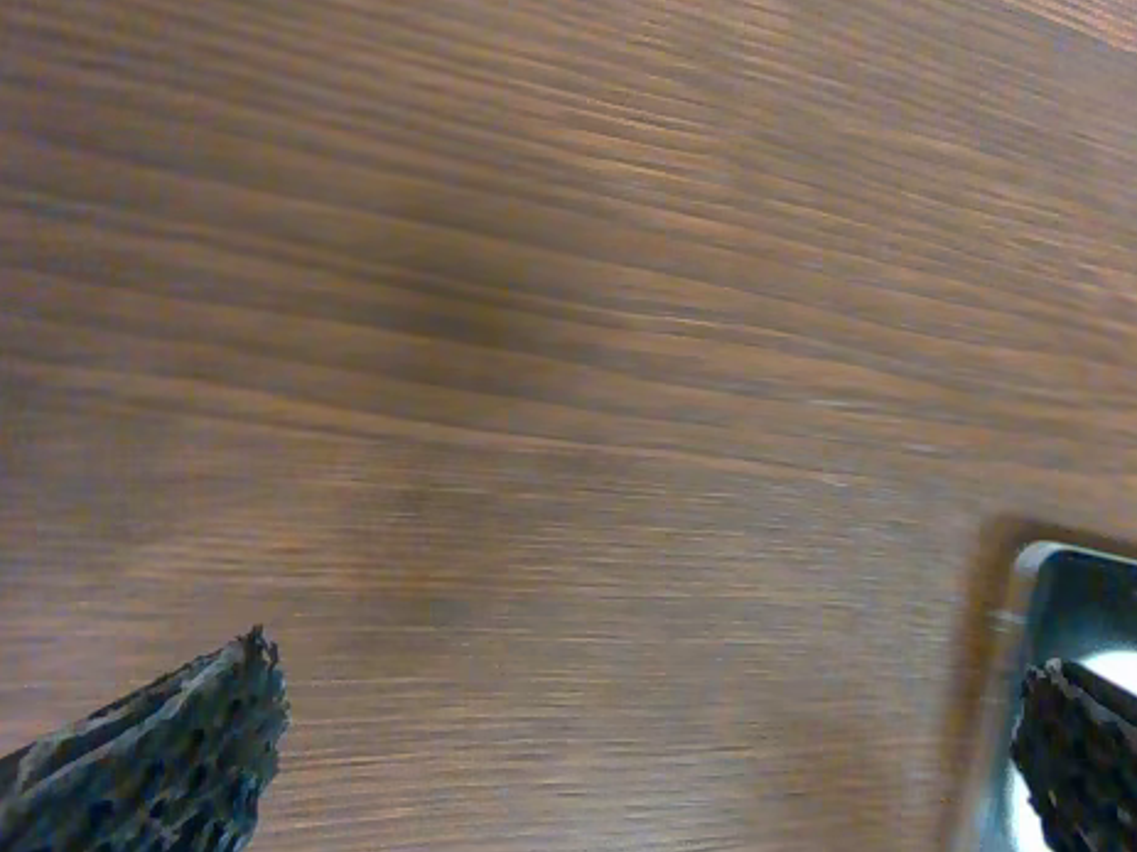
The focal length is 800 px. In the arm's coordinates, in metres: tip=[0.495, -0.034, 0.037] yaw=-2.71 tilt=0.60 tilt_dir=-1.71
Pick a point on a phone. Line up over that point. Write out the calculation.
Phone: at (1111, 612)
Going straight down, the gripper lands at: (568, 621)
Error right in the image ≈ 0.120 m
Error up in the image ≈ -0.005 m
Image right, in the arm's axes = (cos(yaw), sin(yaw)) = (cos(-2.71), sin(-2.71)) = (-0.908, -0.418)
Image up, in the arm's axes = (-sin(yaw), cos(yaw)) = (0.418, -0.908)
Move = error right × image right + error up × image up = 0.120 × (-0.908, -0.418) + (-0.005) × (0.418, -0.908) = (-0.111, -0.046) m
Target = tip + move = (0.495, -0.034) + (-0.111, -0.046) = (0.384, -0.080) m
Length of the move = √((-0.111)² + (-0.046)²) = 0.120 m
Already lined up (within 0.02 m)? 0.120 ≥ 0.02, so no
